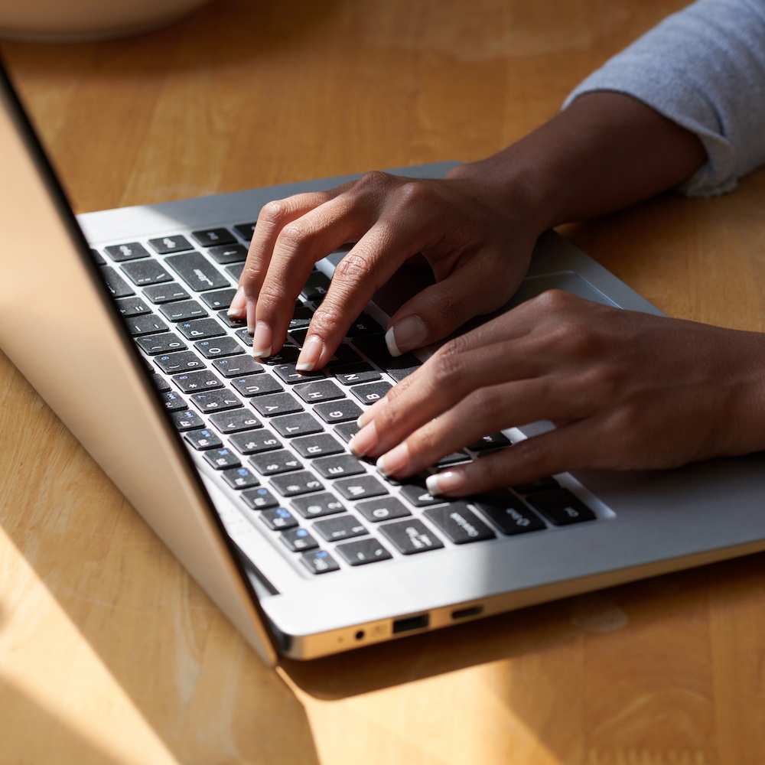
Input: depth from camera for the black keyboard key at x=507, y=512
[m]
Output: 0.528 meters.
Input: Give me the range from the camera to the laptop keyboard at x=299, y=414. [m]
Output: 0.581 meters.
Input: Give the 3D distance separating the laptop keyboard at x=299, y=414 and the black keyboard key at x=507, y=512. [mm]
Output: 102 millimeters.
